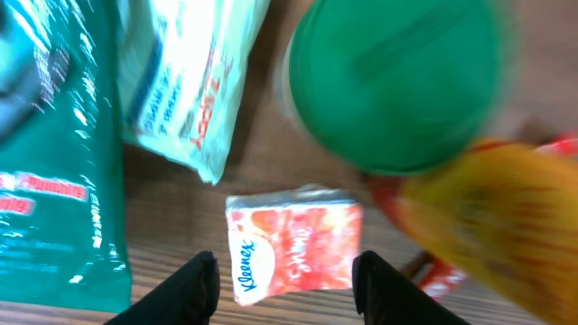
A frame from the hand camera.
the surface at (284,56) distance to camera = 6.3 in
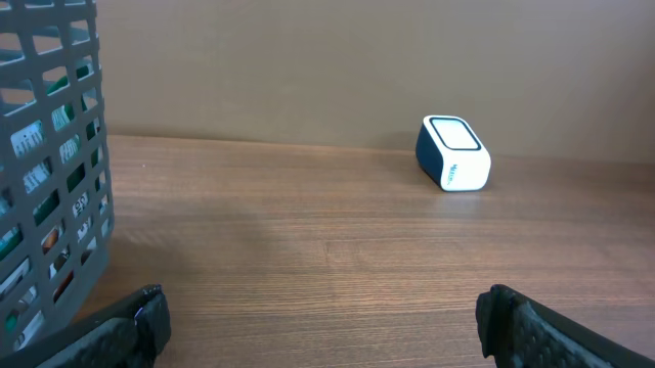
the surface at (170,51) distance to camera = 20.8 in
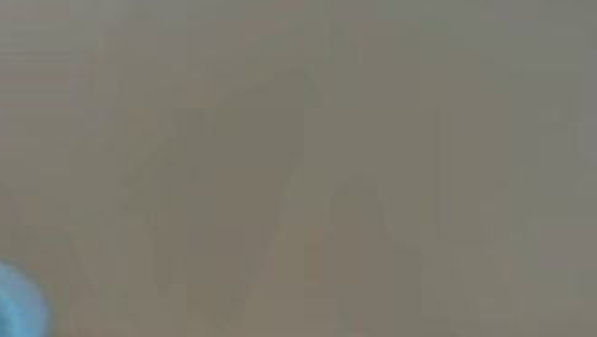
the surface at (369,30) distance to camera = 20.5 in
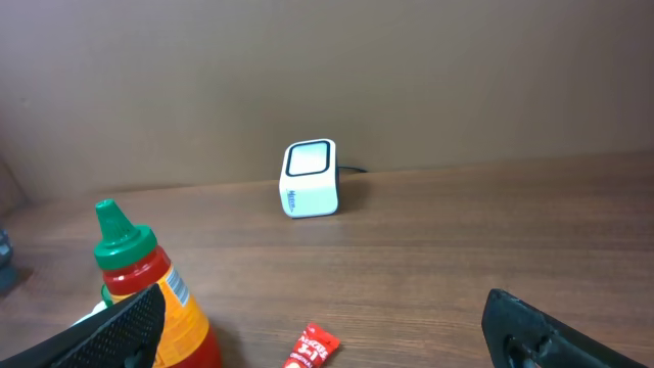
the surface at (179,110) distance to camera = 26.6 in
